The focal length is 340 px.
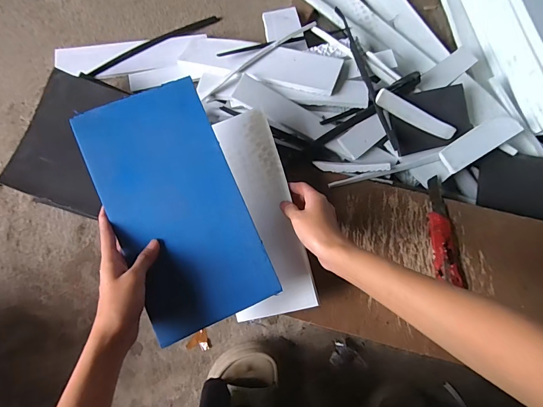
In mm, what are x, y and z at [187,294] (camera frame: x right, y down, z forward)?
(-97, 105, 390)

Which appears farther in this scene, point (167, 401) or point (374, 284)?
point (167, 401)

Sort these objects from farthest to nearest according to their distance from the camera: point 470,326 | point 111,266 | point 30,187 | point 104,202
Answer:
point 30,187 → point 104,202 → point 111,266 → point 470,326

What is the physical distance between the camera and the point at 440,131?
53.3 cm

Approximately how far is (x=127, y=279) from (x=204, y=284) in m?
0.090

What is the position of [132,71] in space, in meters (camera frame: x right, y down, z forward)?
(-0.262, -0.249, 0.617)

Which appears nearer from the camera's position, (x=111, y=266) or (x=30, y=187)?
(x=111, y=266)

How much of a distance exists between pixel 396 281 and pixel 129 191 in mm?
302

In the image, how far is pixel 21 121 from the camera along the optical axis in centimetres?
59.0

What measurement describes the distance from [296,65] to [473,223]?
14.63 inches

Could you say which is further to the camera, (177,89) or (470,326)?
(177,89)

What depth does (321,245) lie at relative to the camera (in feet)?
1.231

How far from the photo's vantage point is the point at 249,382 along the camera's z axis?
49.8 centimetres

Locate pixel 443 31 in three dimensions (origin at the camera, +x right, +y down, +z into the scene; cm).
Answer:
(33.7, -33.9, 67.4)

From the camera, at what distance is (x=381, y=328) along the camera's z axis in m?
0.481

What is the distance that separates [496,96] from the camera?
0.572m

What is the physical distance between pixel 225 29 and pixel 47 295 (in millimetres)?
569

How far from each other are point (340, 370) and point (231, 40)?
0.597 metres

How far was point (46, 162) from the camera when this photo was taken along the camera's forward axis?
51.4cm

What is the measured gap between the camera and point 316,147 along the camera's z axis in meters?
0.545

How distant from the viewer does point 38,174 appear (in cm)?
50.4

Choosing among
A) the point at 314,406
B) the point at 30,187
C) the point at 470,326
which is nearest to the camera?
the point at 470,326

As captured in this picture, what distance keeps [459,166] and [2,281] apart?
0.751 metres
